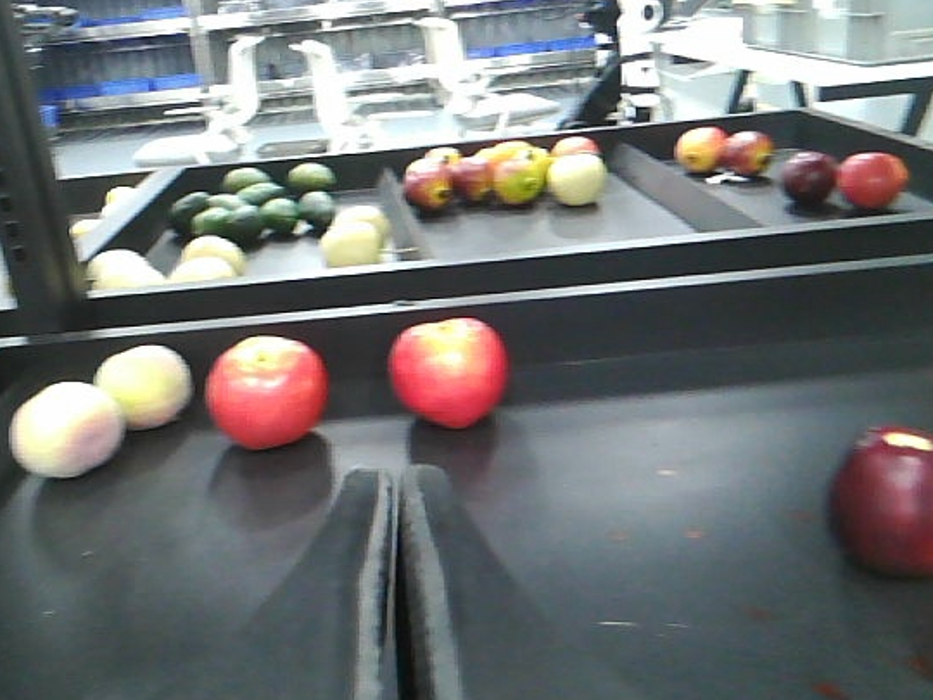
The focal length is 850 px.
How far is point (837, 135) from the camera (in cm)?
143.8
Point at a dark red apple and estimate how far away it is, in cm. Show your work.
Position in the image: (809, 170)
Opposite edges: (809, 151), (809, 204)
Size in pixels = 204 − 151 = 53 px
Actual size ≈ 7.5 cm
Depth = focal length × actual size / size in pixels = 850 × 7.5 / 53 = 120.3 cm
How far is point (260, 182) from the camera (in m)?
1.548
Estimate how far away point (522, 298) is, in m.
0.817
